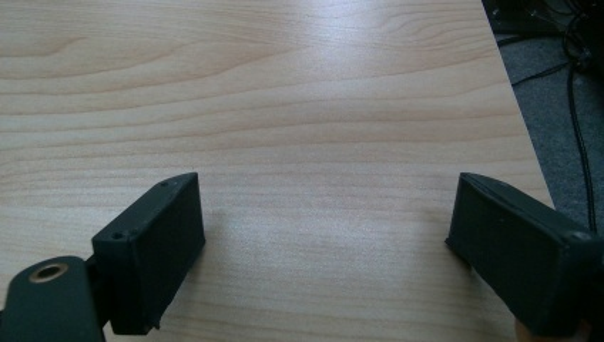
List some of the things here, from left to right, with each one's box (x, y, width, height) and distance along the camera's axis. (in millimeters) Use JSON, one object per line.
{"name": "black cable", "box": [563, 14, 20, 46], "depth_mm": 1170}
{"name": "black cable", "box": [567, 63, 30, 169], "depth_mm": 1020}

